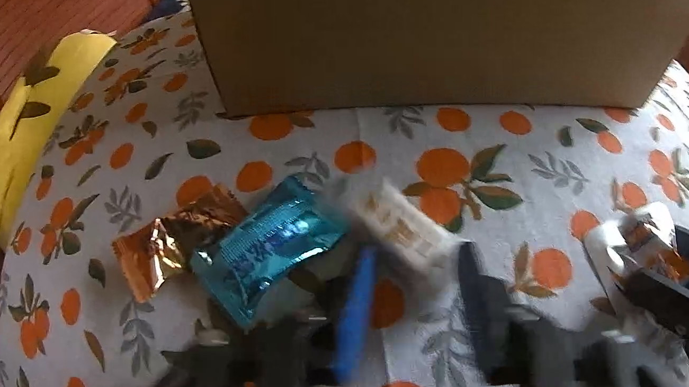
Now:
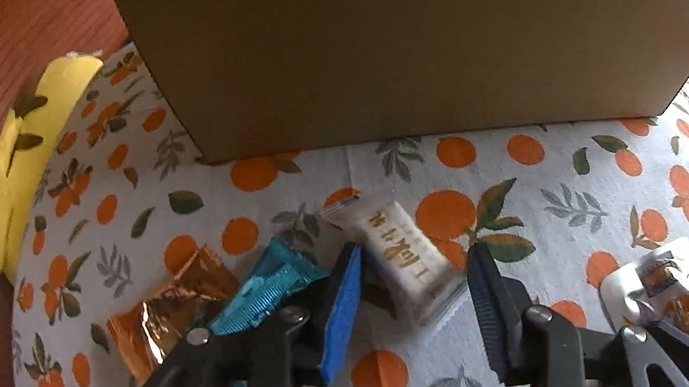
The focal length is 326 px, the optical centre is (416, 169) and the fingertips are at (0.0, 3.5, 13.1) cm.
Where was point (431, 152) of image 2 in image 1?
[431, 118]
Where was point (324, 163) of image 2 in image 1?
[336, 120]
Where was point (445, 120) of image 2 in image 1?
[446, 93]
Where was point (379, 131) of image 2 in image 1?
[388, 98]
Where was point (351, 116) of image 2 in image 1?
[365, 79]
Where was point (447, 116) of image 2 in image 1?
[448, 90]
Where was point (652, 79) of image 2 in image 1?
[631, 74]
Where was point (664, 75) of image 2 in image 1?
[643, 72]
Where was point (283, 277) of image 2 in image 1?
[293, 207]
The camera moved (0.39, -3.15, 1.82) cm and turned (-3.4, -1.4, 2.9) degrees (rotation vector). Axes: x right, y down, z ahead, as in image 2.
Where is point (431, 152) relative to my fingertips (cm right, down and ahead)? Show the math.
Same point in image 1: (431, 118)
Lens distortion: small
Corrected for the turn = (431, 118) rotated by (3.4, 1.4, -2.9) degrees = (436, 97)
Shift in y = 97 − 152 = -55 px
Pixels from centre = 97 − 169 = -72 px
Depth = (focal length × move down − pixels from centre × move ahead) ÷ shift = (326 × (-3.15) − (-72) × 1.82) ÷ (-55) = (-1026.9 − (-131.04)) ÷ (-55) = -895.86 ÷ (-55) = 16.3 cm
Right of the camera = (x − centre x) × depth ÷ focal length = (431 − 416) × 16.3 ÷ 326 = 0.8 cm
Down from the camera = (y − centre y) × depth ÷ focal length = (152 − 169) × 16.3 ÷ 326 = -0.9 cm
Offset = (right, down, depth) − fingertips = (0.8, -0.9, 16.3) − (0.0, 3.5, 13.1) = (0.8, -4.4, 3.2) cm
Between the fingers? no
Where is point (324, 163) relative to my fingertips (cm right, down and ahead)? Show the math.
Same point in image 1: (336, 120)
Lens distortion: small
Corrected for the turn = (336, 120) rotated by (3.4, 1.4, -2.9) degrees = (341, 104)
Shift in y = 104 − 163 = -59 px
Pixels from centre = 104 − 169 = -65 px
Depth = (focal length × move down − pixels from centre × move ahead) ÷ shift = (326 × (-3.15) − (-65) × 1.82) ÷ (-59) = (-1026.9 − (-118.3)) ÷ (-59) = -908.6 ÷ (-59) = 15.4 cm
Right of the camera = (x − centre x) × depth ÷ focal length = (324 − 416) × 15.4 ÷ 326 = -4.3 cm
Down from the camera = (y − centre y) × depth ÷ focal length = (163 − 169) × 15.4 ÷ 326 = -0.3 cm
Offset = (right, down, depth) − fingertips = (-4.3, -0.3, 15.4) − (0.0, 3.5, 13.1) = (-4.3, -3.8, 2.3) cm
Between the fingers? no
